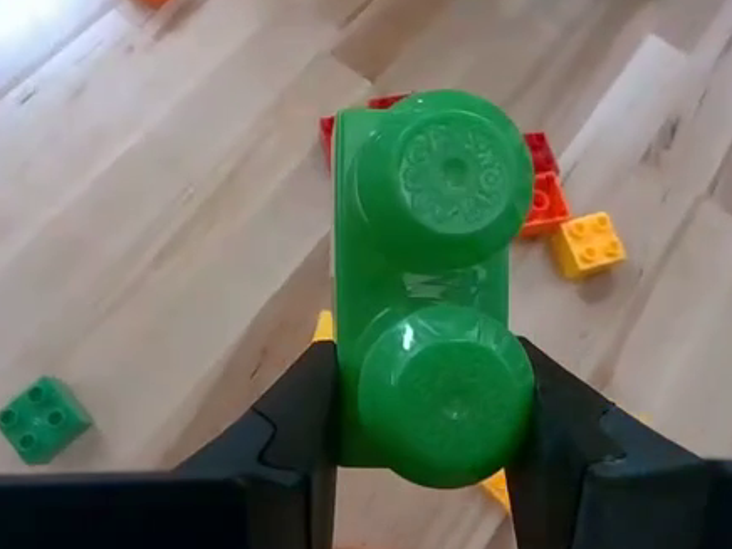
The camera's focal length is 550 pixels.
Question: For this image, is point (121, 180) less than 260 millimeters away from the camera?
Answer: no

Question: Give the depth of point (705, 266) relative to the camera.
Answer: 349 millimeters

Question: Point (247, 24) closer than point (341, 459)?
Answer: no

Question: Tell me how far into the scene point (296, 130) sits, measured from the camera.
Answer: 357 millimeters

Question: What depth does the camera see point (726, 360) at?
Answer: 330 millimeters

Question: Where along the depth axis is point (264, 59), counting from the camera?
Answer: 373 millimeters

